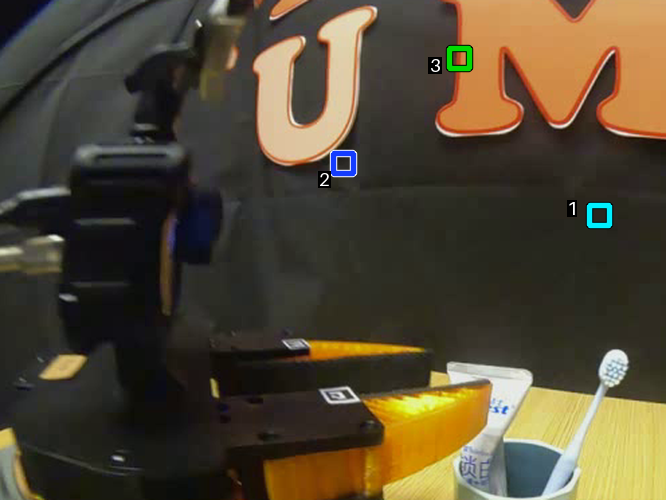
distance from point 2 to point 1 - 38.6 cm.
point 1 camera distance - 41.9 cm.
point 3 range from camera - 50.3 cm.
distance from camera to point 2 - 66.5 cm.
